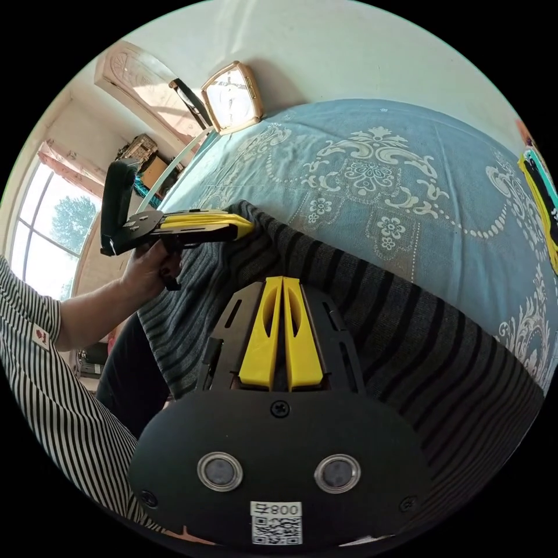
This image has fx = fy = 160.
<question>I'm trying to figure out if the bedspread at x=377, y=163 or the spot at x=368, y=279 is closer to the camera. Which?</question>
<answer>The spot at x=368, y=279.</answer>
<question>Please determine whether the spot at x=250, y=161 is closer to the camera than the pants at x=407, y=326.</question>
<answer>No.</answer>
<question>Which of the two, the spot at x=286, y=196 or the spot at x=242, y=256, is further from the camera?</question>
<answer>The spot at x=286, y=196.</answer>
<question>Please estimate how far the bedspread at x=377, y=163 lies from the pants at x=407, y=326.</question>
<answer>About 9.6 in.</answer>
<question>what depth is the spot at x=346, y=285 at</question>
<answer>About 5.1 in.</answer>
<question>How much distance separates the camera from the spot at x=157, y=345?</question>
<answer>About 8.4 in.</answer>
